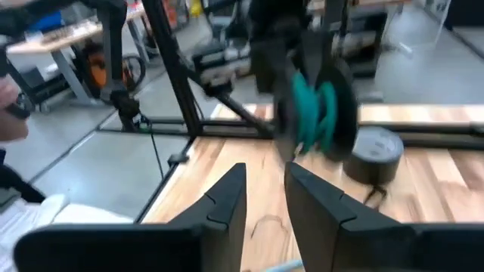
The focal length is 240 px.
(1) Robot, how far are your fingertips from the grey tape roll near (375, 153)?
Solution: About 0.429 meters.
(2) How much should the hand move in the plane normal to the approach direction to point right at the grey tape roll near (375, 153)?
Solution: Right: 0.244 meters, down: 0.142 meters.
